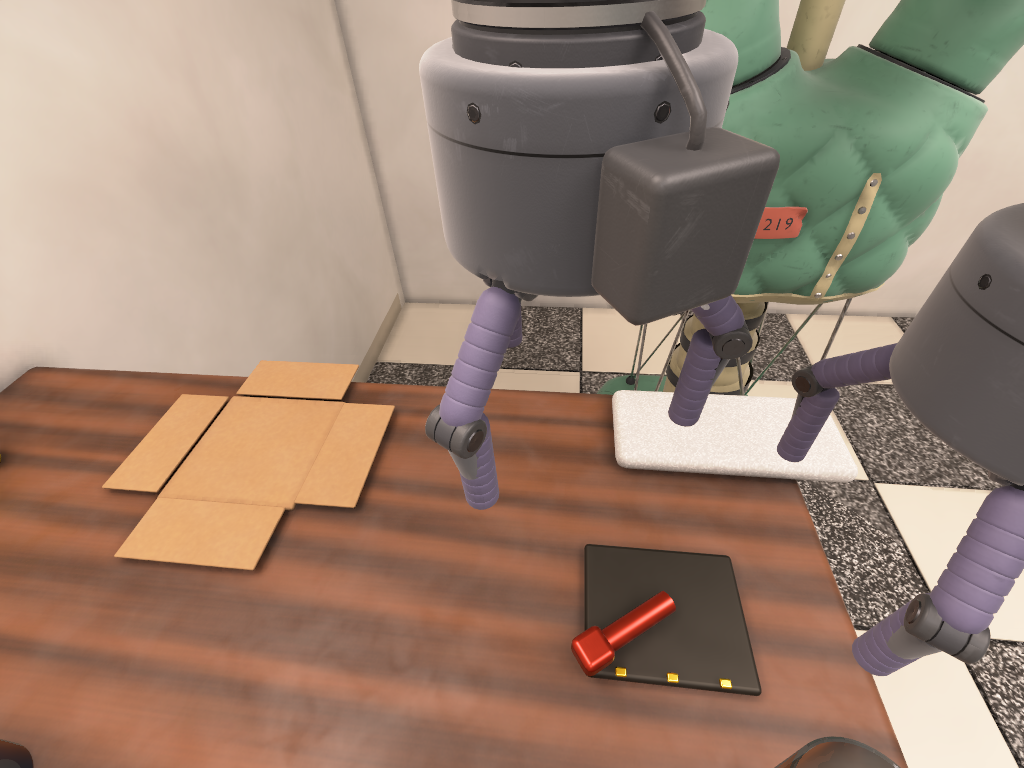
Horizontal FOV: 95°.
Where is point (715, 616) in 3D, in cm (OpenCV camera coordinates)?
(15.3, 17.5, 35.1)

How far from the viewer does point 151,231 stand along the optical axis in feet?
2.57

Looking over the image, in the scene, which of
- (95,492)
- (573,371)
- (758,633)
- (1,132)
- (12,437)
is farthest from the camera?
(573,371)

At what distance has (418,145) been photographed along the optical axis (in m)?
1.58

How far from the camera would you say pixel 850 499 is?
125.8cm

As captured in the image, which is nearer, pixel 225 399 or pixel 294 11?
pixel 225 399

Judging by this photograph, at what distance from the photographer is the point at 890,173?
563 millimetres

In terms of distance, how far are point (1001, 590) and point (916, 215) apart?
65.7 centimetres

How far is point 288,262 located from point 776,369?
5.164 ft

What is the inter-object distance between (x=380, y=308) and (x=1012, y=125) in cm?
204.7

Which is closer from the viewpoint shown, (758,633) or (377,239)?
(758,633)

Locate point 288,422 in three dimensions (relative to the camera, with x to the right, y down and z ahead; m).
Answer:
(-0.246, 0.042, 0.515)

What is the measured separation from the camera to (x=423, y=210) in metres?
1.74

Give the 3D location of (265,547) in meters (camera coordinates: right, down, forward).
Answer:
(-0.215, 0.142, 0.407)

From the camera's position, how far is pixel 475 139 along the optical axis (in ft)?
0.36

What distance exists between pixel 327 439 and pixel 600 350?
4.498 feet

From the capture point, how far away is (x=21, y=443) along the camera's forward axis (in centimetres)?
51.6

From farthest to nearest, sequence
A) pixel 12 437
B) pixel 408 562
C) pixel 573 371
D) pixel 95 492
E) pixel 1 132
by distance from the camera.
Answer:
pixel 573 371
pixel 1 132
pixel 12 437
pixel 95 492
pixel 408 562

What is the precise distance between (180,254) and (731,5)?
0.93 m

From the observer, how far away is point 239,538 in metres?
0.41

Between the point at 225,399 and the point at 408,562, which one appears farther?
the point at 225,399

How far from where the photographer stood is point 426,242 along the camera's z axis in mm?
1825

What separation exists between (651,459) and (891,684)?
979 mm
